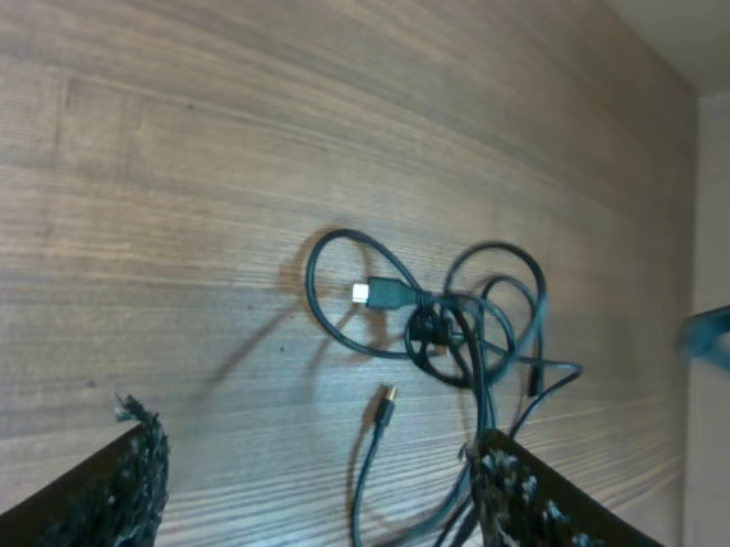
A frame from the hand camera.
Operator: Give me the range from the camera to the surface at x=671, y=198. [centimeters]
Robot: 79 centimeters
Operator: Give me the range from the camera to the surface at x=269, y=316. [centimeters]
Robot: 32 centimeters
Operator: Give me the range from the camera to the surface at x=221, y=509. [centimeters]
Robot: 30 centimeters
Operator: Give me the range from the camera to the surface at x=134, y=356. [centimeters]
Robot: 26 centimeters
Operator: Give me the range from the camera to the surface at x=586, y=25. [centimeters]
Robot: 61 centimeters
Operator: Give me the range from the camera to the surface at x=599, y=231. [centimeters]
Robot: 63 centimeters
